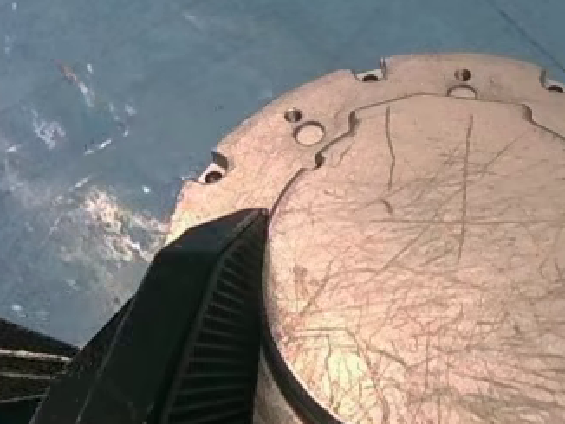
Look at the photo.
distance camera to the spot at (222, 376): 8.3 cm
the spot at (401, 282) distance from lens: 9.4 cm
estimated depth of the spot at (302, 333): 9.3 cm
